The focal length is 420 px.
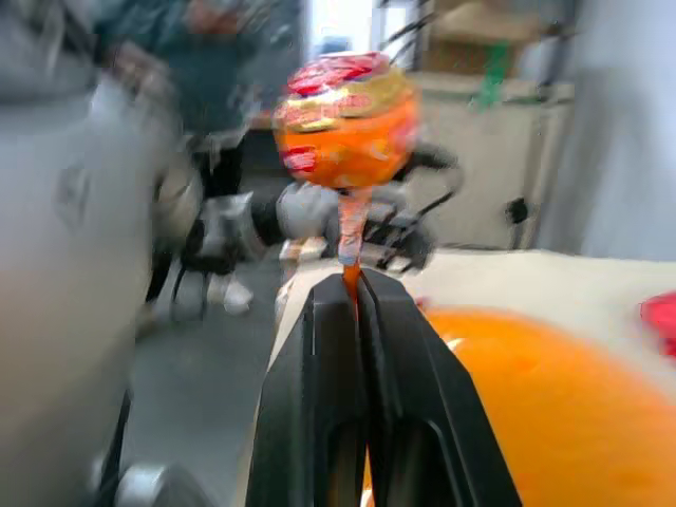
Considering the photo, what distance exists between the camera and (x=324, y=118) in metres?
0.095

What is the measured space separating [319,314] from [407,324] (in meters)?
0.016

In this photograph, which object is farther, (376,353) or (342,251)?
(342,251)

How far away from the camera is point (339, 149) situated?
94 millimetres

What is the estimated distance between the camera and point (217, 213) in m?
0.393

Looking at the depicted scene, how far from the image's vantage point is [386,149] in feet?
0.313

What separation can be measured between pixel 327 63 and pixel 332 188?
0.106 ft

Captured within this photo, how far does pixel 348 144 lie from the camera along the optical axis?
94mm

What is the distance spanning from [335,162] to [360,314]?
0.116 ft

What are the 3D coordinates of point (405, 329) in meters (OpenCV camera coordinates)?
(0.013, 0.013, 0.072)

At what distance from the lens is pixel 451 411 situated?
60mm

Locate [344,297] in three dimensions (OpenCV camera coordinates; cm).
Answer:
(0.3, 0.9, 8.2)

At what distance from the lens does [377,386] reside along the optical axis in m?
0.064

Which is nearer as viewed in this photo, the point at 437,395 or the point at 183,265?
the point at 437,395

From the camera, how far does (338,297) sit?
0.270 ft

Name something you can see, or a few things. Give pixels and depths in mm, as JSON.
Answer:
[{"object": "lollipop", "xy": [346, 123], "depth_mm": 94}]

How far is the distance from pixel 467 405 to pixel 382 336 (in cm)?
1.7
